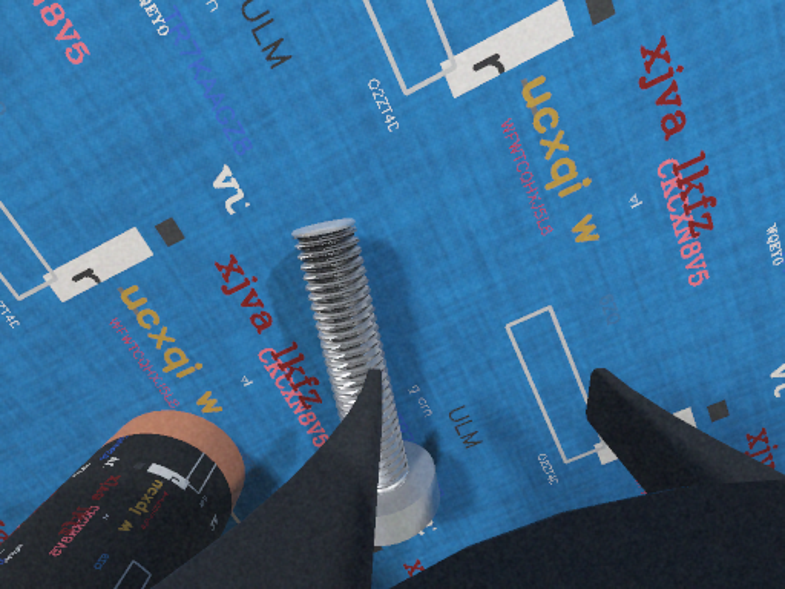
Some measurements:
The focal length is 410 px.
* **TCP lateral offset to the bolt:** 3.6 cm left.
* **claw alignment to the spot at pixel (768, 140):** 10.0 cm right, 6.2 cm up.
* **the spot at pixel (425, 559) offset left or right of the fingertips:** 0.8 cm left.
* **the spot at pixel (281, 227) distance (gripper tips):** 8.8 cm.
